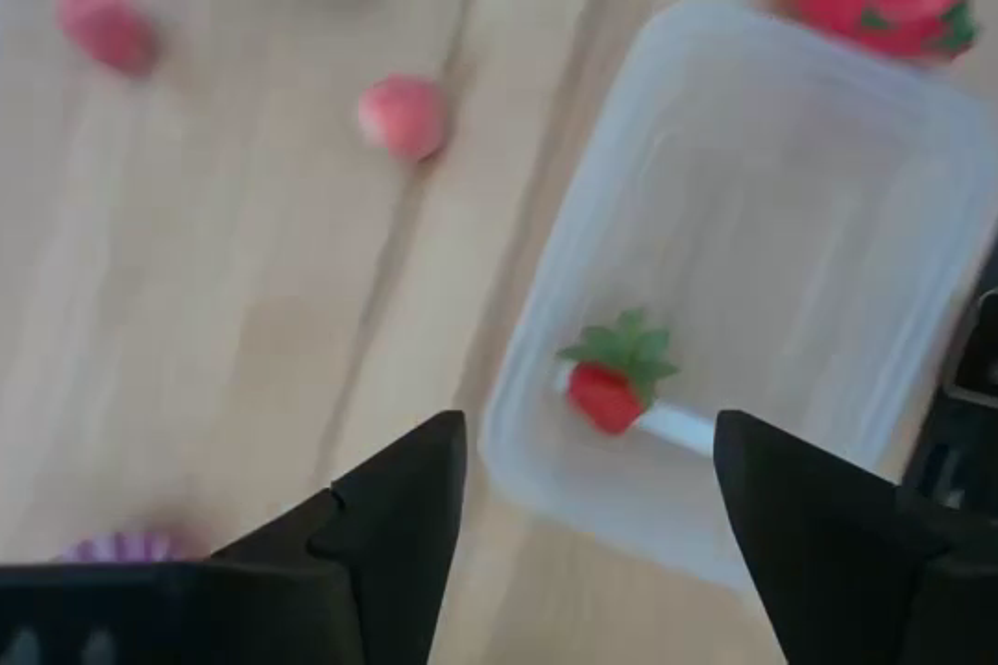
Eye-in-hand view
Question: Is the gripper currently to the right of the red strawberry at <111, 30>, so that it must move left? (Y/N)
Answer: Y.

Question: Is moving up or moving down in the wrist cam view what aims the gripper at the red strawberry at <111, 30>?
Answer: Up.

Question: Find the distance between the red strawberry at <111, 30> and the camera. Use cm.
Answer: ~22.5 centimeters.

